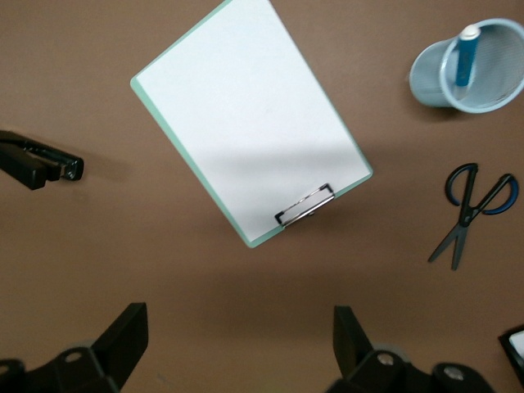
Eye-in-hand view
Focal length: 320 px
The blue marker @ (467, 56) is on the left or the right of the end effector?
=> Right for the blue marker @ (467, 56).
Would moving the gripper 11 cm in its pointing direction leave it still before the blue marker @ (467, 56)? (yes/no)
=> yes
